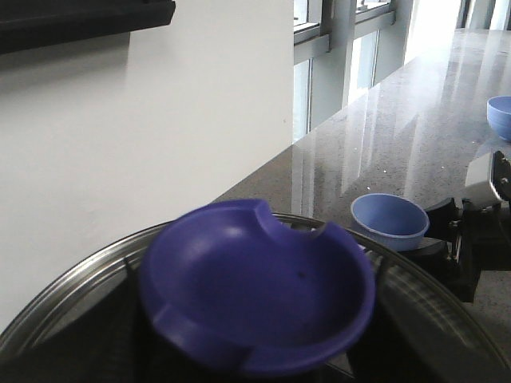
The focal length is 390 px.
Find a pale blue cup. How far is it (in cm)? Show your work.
Pixel: (387, 219)
Edge pixels: (352, 201), (423, 236)
Apparent span = sqrt((423 - 352)^2 + (236 - 201)^2) = 79 px
True span ≈ 9.0 cm
Depth = focal length * true span / apparent span = 390 * 9.0 / 79 = 44.4 cm
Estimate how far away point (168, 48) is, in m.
0.519
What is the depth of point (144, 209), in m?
0.545
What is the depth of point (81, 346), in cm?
6.5
